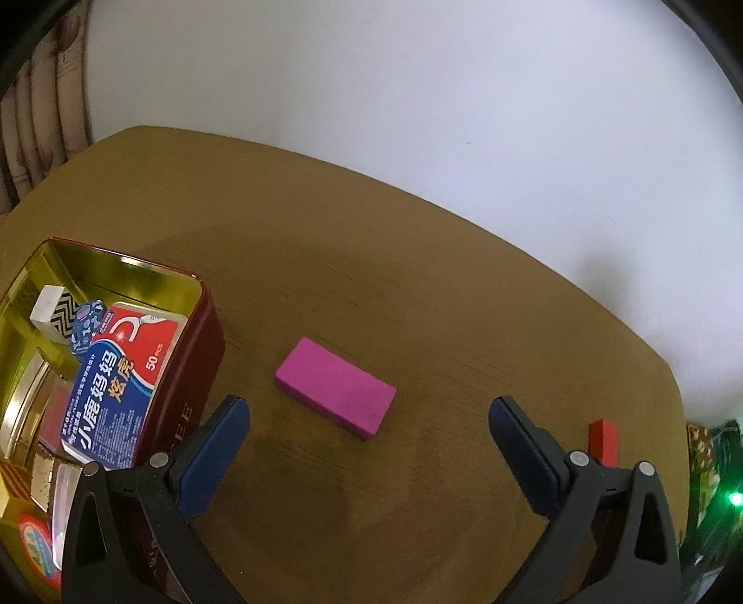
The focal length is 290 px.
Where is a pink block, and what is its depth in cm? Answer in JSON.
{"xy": [335, 388], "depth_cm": 14.6}
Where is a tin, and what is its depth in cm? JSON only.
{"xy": [205, 335], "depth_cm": 12.4}
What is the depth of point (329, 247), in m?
0.23
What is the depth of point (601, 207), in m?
0.24
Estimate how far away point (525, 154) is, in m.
0.24
